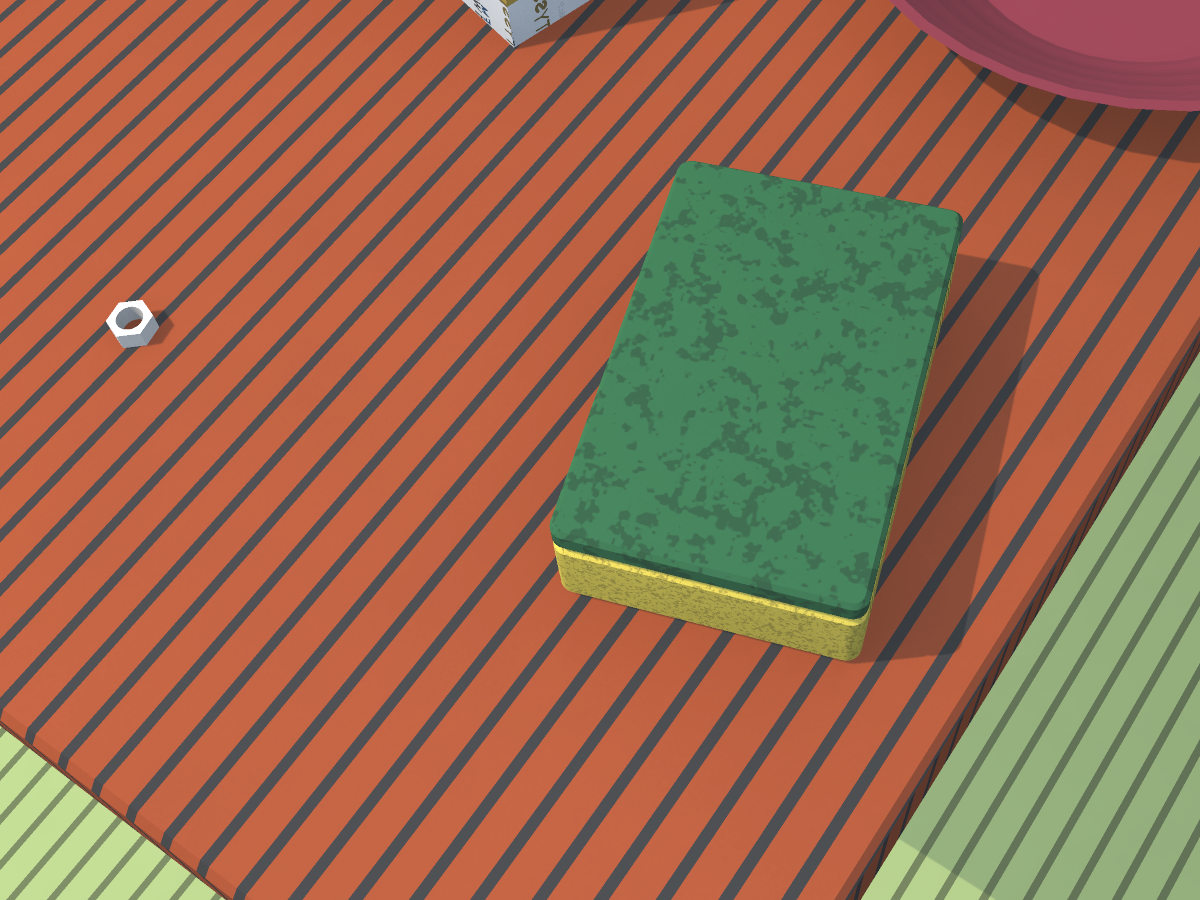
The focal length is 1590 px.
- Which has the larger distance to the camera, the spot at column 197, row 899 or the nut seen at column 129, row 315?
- the spot at column 197, row 899
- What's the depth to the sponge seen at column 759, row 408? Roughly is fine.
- 32 cm
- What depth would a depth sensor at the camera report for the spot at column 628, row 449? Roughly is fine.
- 32 cm
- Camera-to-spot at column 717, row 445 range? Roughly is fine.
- 32 cm
